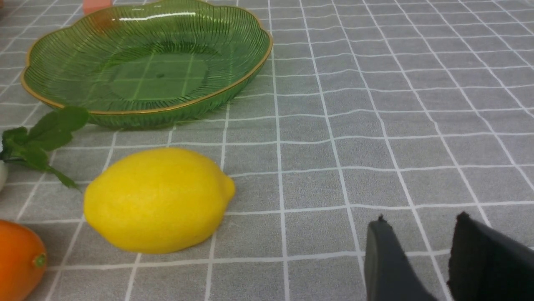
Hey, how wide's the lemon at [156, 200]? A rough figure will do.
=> 9 cm
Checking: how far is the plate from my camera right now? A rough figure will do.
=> 44 cm
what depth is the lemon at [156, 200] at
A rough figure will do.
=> 22 cm
